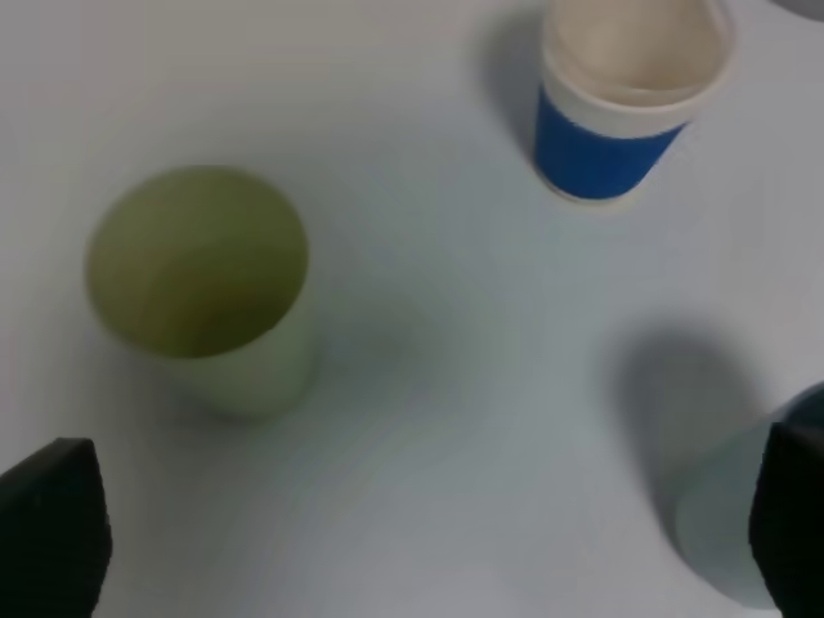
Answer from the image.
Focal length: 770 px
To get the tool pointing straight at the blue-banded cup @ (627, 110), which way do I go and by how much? 8.0 centimeters to the right, 3.2 centimeters up
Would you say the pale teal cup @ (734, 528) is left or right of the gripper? Right
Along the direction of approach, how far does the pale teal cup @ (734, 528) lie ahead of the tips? 11.3 centimeters
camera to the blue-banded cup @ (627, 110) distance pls 29.9 centimeters
